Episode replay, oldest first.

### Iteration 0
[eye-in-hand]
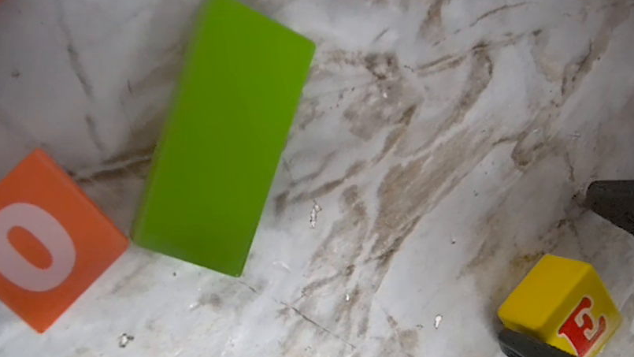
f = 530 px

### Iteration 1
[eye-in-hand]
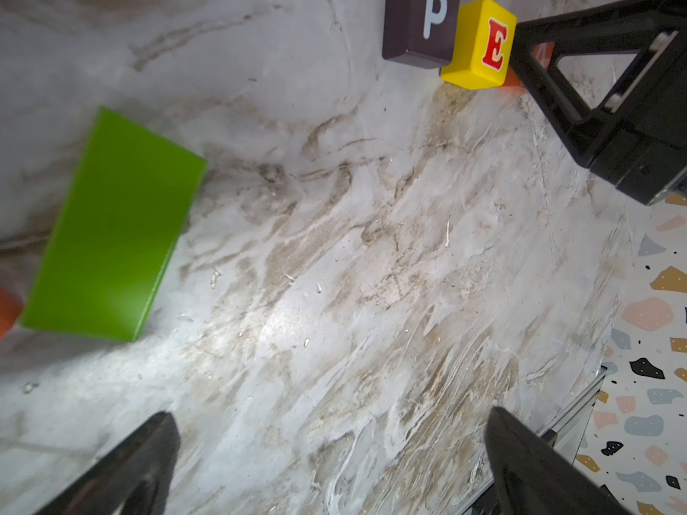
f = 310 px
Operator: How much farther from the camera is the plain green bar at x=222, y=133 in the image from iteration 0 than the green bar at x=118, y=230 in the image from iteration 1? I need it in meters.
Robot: 0.042 m
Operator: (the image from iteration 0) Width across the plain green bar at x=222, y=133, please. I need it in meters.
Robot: about 0.029 m
